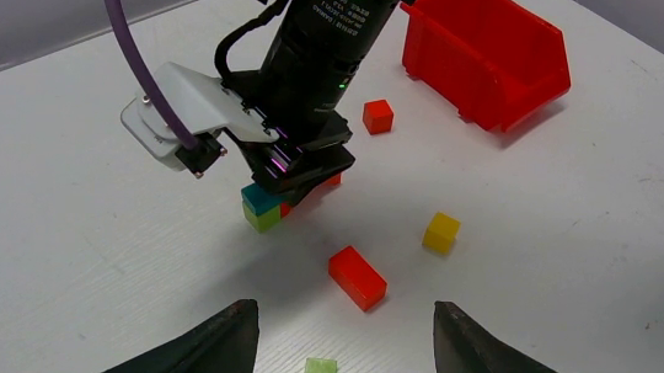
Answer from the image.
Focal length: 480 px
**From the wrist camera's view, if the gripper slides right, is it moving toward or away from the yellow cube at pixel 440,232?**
toward

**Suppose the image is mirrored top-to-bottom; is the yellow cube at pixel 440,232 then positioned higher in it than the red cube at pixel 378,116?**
yes

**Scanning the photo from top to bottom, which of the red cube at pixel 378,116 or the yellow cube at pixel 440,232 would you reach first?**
the red cube

